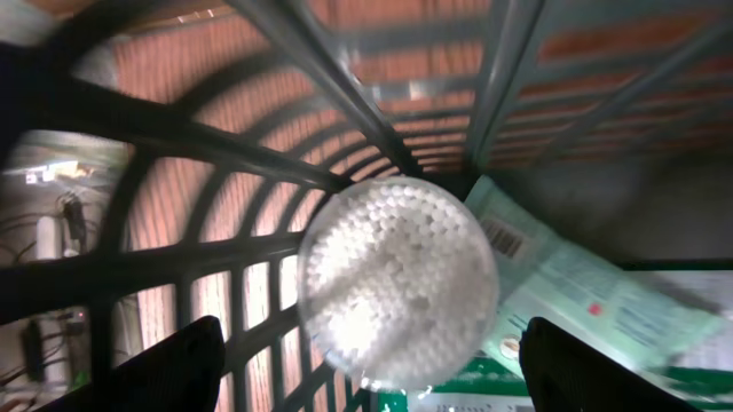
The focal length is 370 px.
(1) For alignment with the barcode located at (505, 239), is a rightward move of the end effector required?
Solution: Yes
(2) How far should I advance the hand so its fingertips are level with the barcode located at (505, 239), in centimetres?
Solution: 10.6
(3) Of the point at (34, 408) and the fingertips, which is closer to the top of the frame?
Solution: The fingertips
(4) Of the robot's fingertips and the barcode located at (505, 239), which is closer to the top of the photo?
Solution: The barcode located at (505, 239)
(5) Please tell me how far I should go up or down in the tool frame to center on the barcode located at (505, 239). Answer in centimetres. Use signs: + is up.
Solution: -3.5
